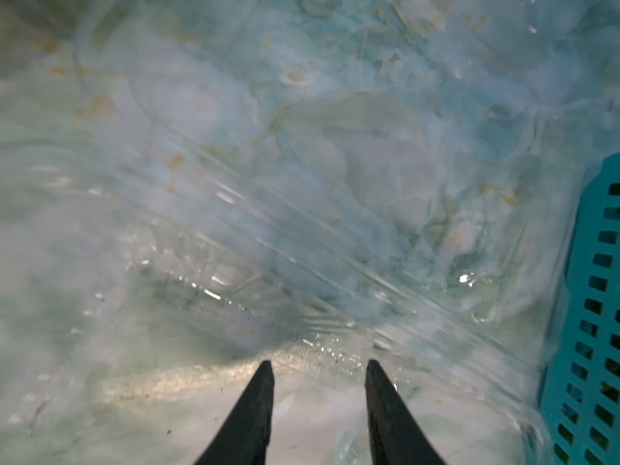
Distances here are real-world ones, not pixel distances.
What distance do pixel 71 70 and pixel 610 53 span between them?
0.821ft

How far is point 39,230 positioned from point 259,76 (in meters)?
0.10

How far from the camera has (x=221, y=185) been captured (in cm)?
10.3

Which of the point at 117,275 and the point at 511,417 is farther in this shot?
the point at 511,417

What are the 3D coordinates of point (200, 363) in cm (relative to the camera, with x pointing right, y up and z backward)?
(-4.6, -5.1, -11.1)

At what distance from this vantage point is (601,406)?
12.3cm

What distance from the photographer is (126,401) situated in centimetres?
10.6

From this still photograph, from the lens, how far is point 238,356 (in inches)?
4.49

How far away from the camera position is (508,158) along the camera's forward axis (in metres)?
0.13

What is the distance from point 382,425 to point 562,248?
0.483 feet

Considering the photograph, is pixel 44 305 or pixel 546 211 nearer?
pixel 44 305

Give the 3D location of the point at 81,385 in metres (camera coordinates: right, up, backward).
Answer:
(-0.088, -0.055, -0.102)

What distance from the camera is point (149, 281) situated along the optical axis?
0.10 m

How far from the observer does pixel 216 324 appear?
0.11m

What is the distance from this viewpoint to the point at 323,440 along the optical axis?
12.8 cm

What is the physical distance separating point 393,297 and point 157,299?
0.340ft

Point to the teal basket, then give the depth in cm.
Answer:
(609, 281), 12.3 cm

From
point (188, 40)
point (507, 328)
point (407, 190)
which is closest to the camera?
point (188, 40)
